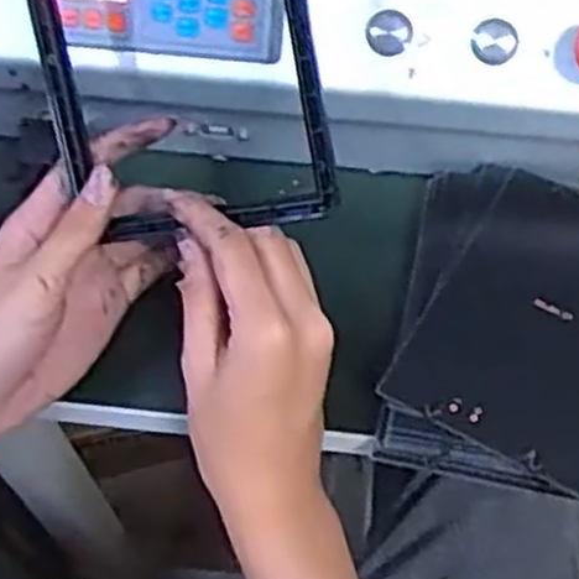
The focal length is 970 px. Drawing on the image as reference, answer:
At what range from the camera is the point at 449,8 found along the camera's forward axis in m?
0.441

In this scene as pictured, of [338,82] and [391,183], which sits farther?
[391,183]

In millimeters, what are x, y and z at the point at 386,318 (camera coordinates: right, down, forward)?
(50, 15, 494)

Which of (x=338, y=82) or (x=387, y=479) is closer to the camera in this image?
(x=338, y=82)

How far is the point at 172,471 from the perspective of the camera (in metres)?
1.278

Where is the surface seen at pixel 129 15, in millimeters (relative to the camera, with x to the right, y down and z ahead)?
(-75, -129, 461)

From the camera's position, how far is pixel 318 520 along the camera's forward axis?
40.3 cm

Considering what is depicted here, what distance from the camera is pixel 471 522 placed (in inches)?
21.69

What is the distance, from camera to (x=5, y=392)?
435 millimetres

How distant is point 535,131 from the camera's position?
46.2 cm

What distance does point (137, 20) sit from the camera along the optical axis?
461 millimetres

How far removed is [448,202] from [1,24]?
24.0 centimetres

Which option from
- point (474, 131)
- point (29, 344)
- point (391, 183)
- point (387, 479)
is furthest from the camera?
point (387, 479)

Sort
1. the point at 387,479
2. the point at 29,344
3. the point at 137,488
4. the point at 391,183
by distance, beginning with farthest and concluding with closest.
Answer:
the point at 137,488 > the point at 387,479 > the point at 391,183 > the point at 29,344

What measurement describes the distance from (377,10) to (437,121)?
61 mm

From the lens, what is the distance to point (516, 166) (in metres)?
0.498

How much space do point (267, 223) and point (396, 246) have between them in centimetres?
11.3

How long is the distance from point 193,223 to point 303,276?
5.2 cm

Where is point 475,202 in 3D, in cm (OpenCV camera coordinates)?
(9.8, -4.6, 50.3)

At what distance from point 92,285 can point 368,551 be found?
230mm

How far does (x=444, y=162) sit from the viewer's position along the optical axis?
0.506 meters

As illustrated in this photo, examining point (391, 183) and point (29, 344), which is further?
point (391, 183)

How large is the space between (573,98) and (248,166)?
185 millimetres
